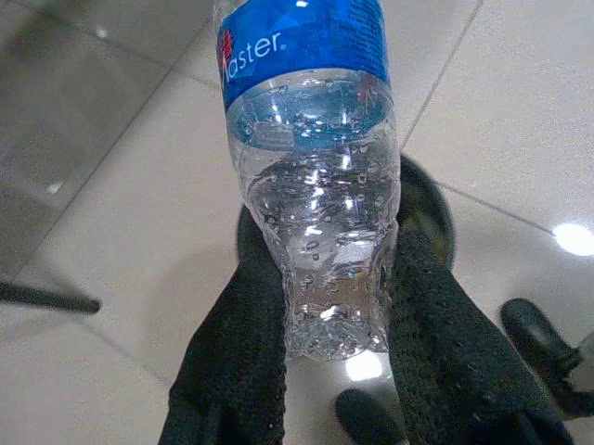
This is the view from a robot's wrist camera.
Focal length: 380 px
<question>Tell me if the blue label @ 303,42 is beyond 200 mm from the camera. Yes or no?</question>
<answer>No</answer>
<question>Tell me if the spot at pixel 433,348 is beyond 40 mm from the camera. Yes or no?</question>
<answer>Yes</answer>
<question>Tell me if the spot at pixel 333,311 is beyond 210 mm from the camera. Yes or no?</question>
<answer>No</answer>
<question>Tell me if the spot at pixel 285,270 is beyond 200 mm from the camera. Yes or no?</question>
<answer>No</answer>
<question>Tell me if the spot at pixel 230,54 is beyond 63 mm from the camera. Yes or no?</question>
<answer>Yes</answer>
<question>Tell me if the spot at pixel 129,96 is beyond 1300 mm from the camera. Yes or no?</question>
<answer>No</answer>
